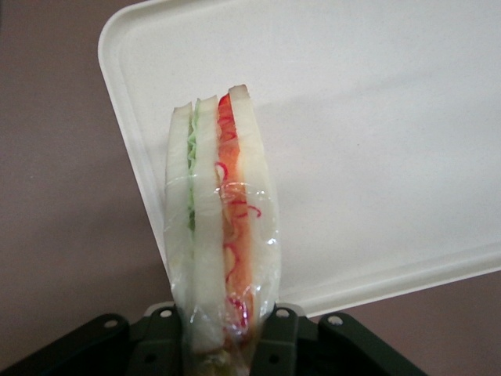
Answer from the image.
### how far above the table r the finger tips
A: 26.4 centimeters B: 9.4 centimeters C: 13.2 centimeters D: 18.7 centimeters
B

